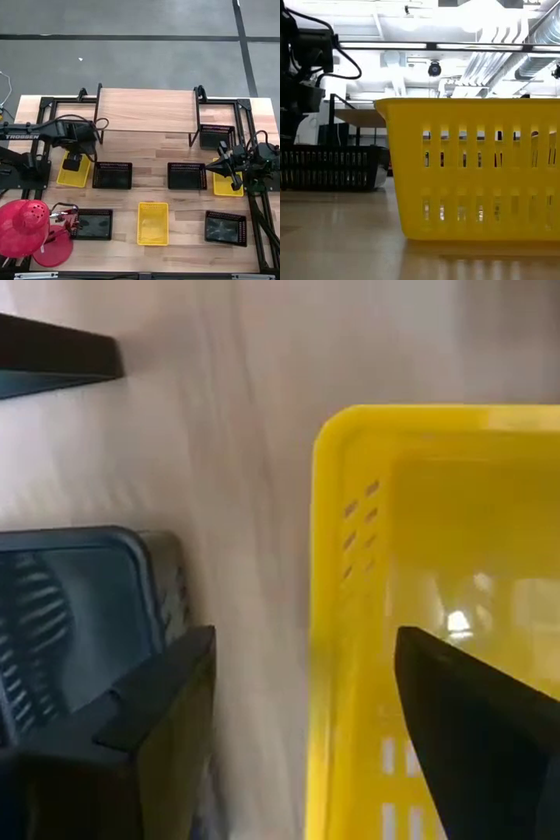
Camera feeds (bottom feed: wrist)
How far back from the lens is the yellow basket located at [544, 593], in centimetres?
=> approximately 14.1 cm
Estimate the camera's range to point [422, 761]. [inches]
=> approximately 3.5 in
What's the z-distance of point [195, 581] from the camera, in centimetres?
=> approximately 16.2 cm
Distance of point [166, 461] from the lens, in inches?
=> approximately 6.0 in
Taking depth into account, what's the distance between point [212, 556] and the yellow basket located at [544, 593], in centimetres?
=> approximately 9.7 cm
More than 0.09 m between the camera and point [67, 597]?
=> yes
